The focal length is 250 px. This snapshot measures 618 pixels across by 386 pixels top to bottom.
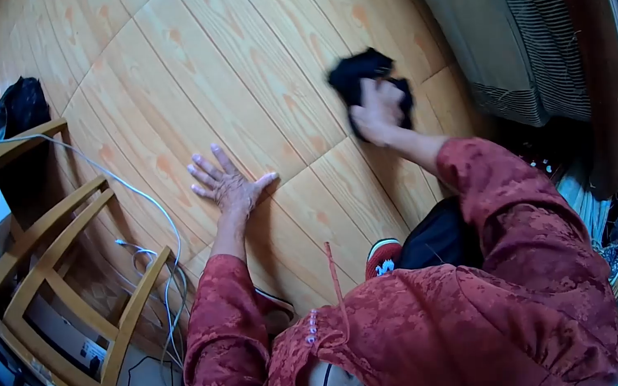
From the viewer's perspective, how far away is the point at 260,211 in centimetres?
54.0

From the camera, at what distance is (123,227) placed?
0.498 m

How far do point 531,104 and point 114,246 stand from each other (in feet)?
3.213

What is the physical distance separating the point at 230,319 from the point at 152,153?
1.206ft

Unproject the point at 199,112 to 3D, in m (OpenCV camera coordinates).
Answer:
(-0.214, -0.151, 0.440)

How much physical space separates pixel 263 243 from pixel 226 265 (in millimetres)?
225

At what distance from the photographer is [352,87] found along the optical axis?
0.442m

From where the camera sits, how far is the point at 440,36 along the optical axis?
43.3cm

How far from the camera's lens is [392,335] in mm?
203

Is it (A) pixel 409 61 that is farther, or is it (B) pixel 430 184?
(B) pixel 430 184

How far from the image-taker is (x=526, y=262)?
0.149m

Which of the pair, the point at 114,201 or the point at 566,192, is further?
the point at 114,201

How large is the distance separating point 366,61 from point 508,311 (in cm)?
46.9

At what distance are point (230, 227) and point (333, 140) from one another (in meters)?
0.262

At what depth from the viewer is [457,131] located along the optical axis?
534 millimetres

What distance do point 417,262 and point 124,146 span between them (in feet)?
1.975

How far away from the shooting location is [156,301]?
0.590 m

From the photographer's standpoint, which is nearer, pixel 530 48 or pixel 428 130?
pixel 530 48

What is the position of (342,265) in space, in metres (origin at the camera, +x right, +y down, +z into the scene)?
(0.084, 0.189, 0.633)

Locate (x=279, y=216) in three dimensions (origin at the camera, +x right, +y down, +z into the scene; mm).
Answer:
(-65, 52, 552)

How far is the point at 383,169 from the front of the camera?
21.52 inches

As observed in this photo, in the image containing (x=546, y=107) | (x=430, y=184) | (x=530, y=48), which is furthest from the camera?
(x=430, y=184)

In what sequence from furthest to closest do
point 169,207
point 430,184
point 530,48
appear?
point 430,184, point 169,207, point 530,48
